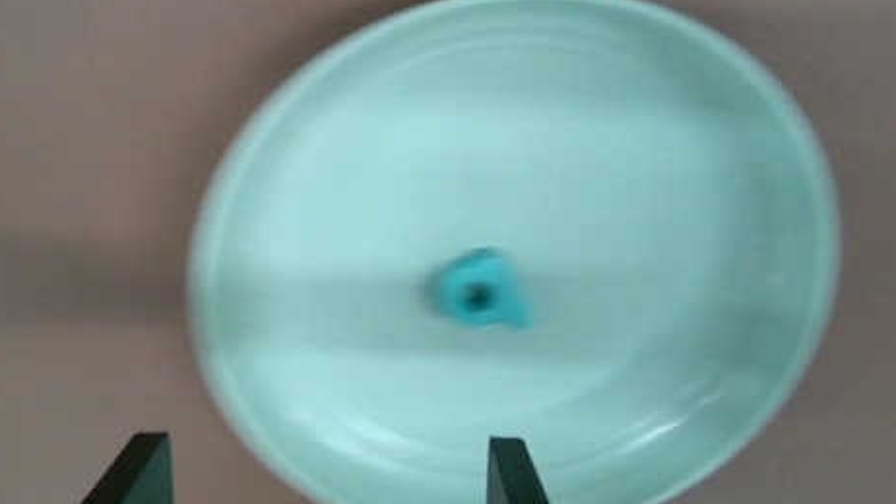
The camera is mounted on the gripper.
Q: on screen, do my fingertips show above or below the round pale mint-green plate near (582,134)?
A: Below
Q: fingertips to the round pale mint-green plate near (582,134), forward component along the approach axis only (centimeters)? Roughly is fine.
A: 8 centimeters
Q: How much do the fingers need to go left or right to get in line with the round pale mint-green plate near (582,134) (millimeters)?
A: Right 74 millimeters
